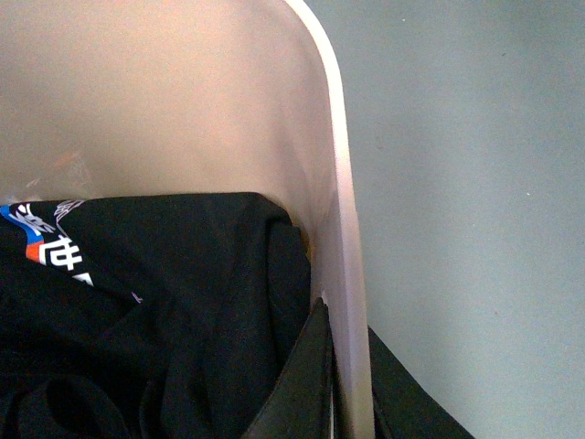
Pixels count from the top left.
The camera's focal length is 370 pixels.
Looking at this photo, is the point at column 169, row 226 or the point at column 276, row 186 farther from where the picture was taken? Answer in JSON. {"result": "point at column 169, row 226"}
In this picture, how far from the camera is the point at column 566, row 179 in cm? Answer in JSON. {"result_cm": 42.5}
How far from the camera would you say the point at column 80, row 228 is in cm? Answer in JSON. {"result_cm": 23.3}
